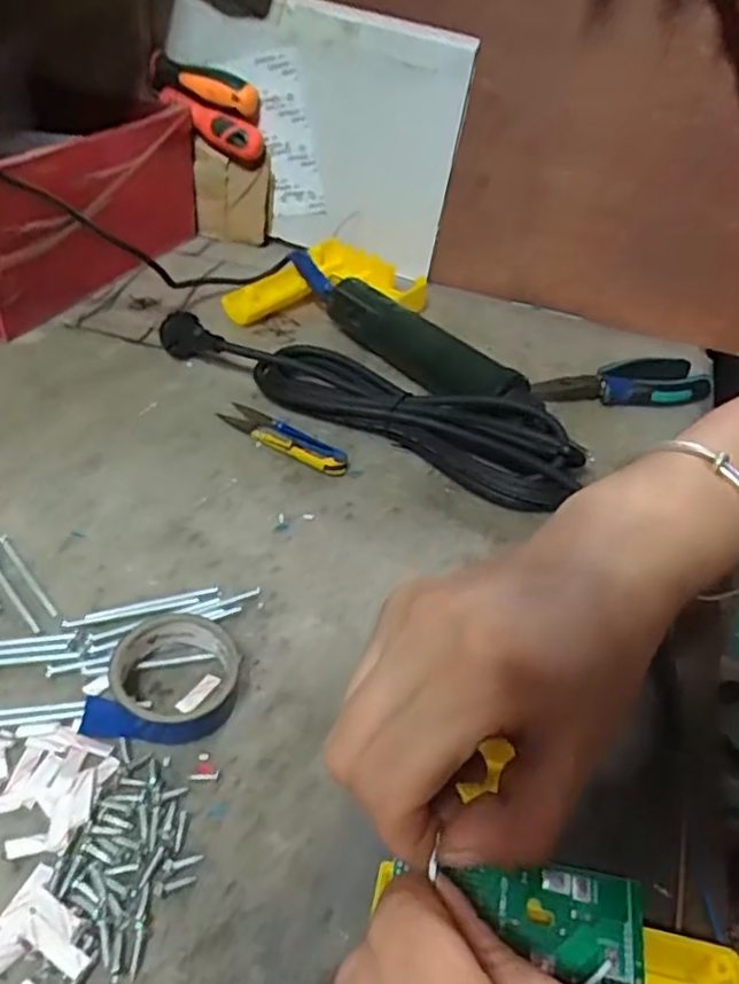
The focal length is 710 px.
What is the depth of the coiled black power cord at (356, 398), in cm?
47.7
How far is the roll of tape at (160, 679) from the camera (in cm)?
30.0
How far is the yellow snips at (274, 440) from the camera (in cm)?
45.7
